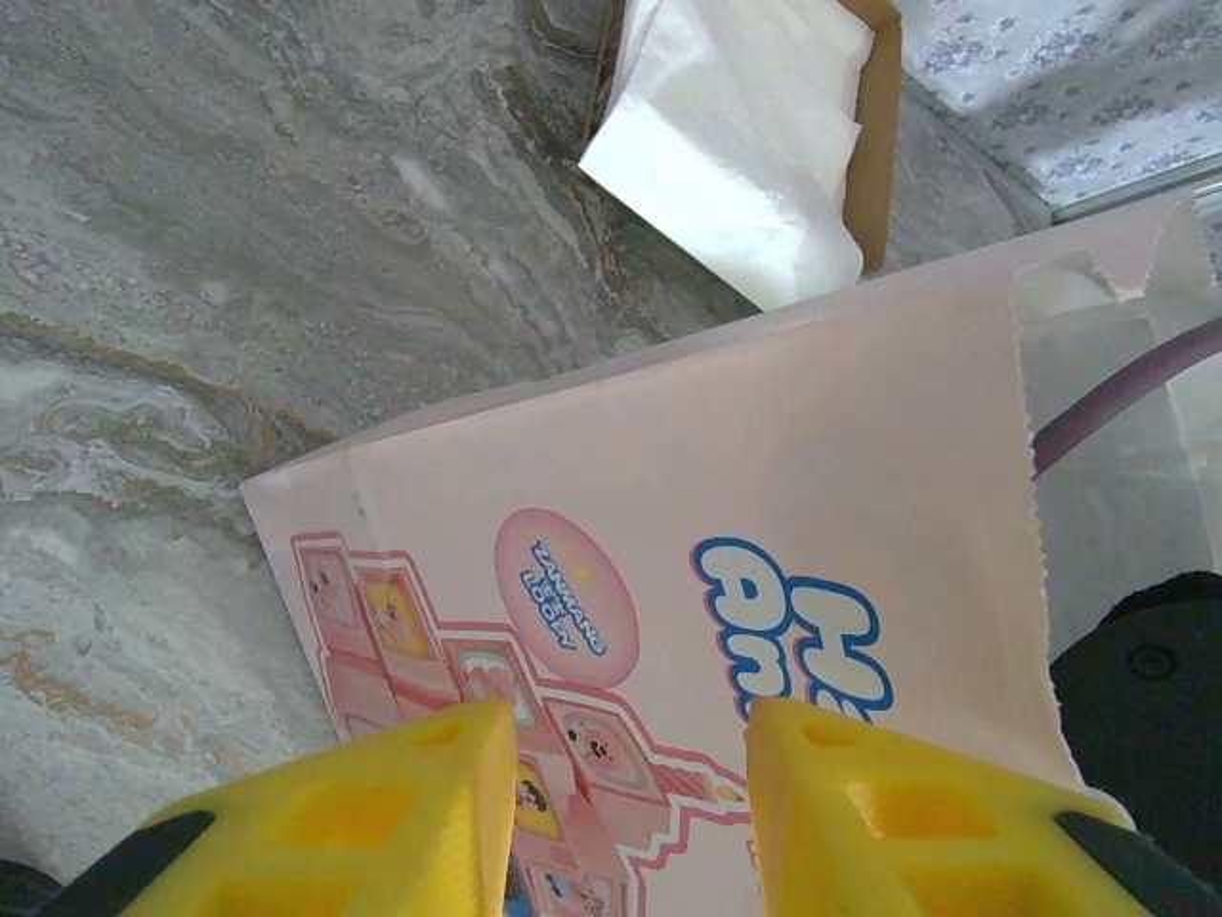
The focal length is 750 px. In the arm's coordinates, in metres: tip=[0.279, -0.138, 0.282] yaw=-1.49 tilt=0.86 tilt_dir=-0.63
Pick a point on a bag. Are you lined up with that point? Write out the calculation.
Bag: at (764, 478)
Where the gripper would land if it went straight down: (236, 632)
Gap right in the picture ≈ 0.033 m
Gap up in the picture ≈ 0.037 m
Picture right, in the arm's axes = (cos(yaw), sin(yaw)) = (cos(-1.49), sin(-1.49)) = (0.081, -0.997)
Picture up, in the arm's axes = (-sin(yaw), cos(yaw)) = (0.997, 0.081)
Move = gap right × picture right + gap up × picture up = 0.033 × (0.081, -0.997) + 0.037 × (0.997, 0.081) = (0.040, -0.030) m
Goal = tip + move = (0.279, -0.138) + (0.040, -0.030) = (0.319, -0.168) m
Length of the move = √(0.040² + (-0.030)²) = 0.050 m
Lined up (within 0.02 m)? 0.050 ≥ 0.02, so no
